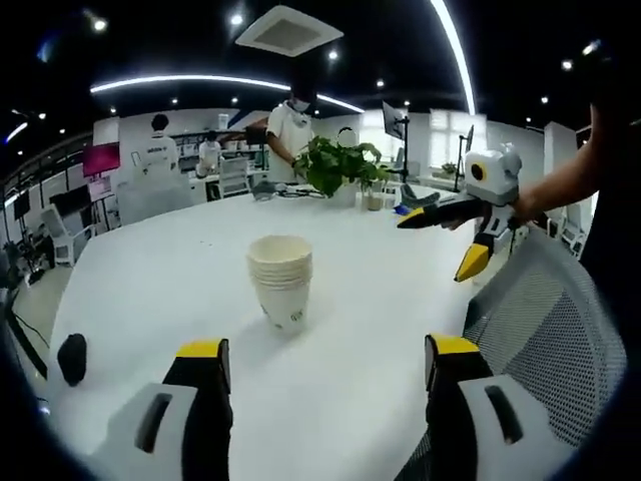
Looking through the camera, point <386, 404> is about 0.16 m away.
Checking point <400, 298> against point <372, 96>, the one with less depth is point <400, 298>.
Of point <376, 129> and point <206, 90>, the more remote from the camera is point <376, 129>.
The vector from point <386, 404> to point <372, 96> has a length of 6.03 m.
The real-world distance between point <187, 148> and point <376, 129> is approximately 5.14 m.
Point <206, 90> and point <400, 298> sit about 5.62 m from each other.
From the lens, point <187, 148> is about 4.12 m away.
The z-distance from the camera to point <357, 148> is 0.82 m.
